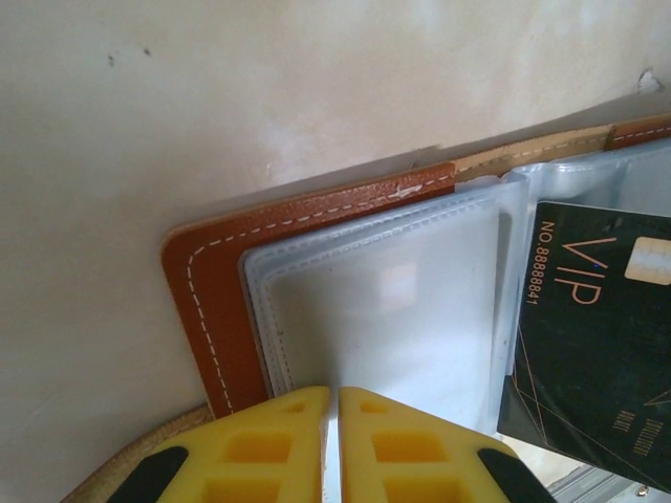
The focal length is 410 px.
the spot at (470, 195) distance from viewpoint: 83 mm
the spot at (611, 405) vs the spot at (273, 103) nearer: the spot at (273, 103)
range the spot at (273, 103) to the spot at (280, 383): 54 mm
